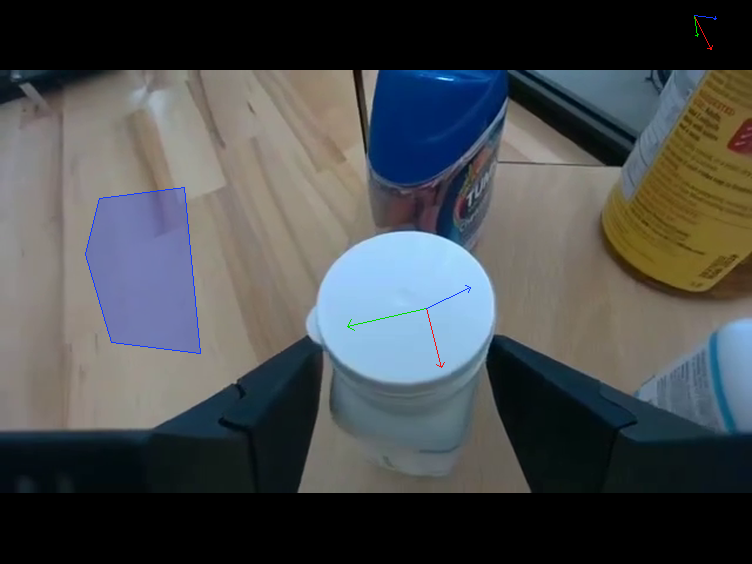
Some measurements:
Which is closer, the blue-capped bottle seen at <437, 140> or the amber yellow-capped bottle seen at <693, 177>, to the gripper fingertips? blue-capped bottle
